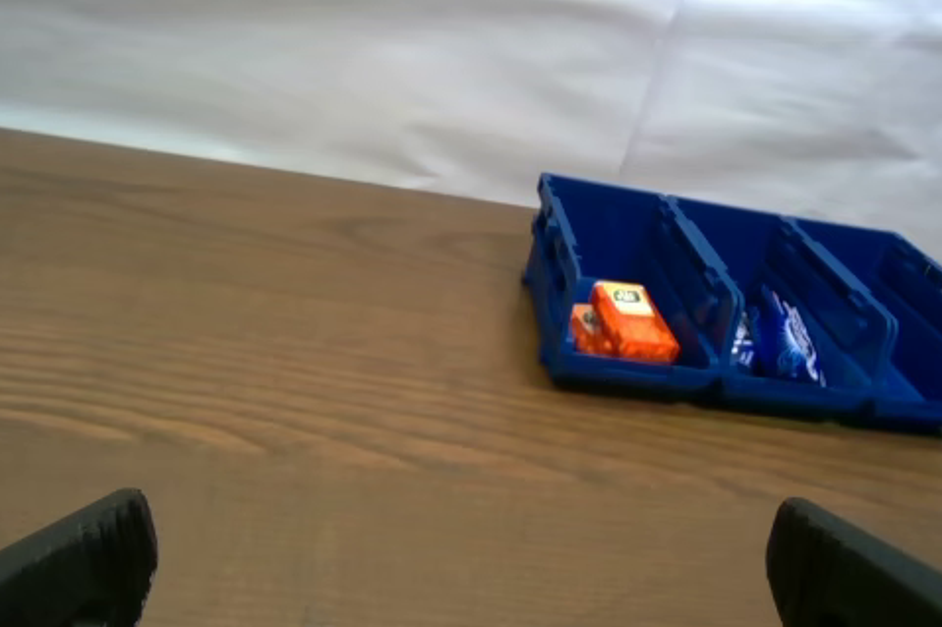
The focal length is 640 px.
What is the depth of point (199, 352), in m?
0.367
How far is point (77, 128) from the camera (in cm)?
57.3
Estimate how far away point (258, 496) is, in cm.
29.2
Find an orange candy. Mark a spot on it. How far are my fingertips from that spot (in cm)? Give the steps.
Where the fingertips would meet: at (450, 536), depth ≈ 9.6 cm
Orange candy: at (634, 329), depth ≈ 38.2 cm
Ahead = object depth - fingertip depth = 38.2 - 9.6 = 28.6 cm
Right of the fingertips ≈ 11.1 cm
Down from the fingertips ≈ -1.9 cm
Total distance = sqrt(ahead^2 + right^2 + down^2) = sqrt(28.6^2 + 11.1^2 + (-1.9)^2) = 30.7 cm
